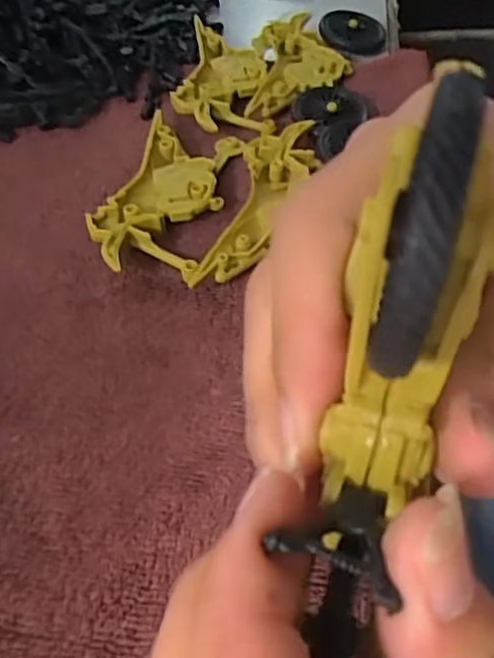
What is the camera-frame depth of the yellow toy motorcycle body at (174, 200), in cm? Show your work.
Opposite edges: (108, 266), (243, 142)
Actual span across the view ≈ 8.1 cm
Span in the image = √((243 − 108)² + (266 − 142)²) = 183 px
Focal length ≈ 620 px
Distance from the camera = focal length × actual span / span in the image = 620 × 8.1 / 183 = 27.4 cm
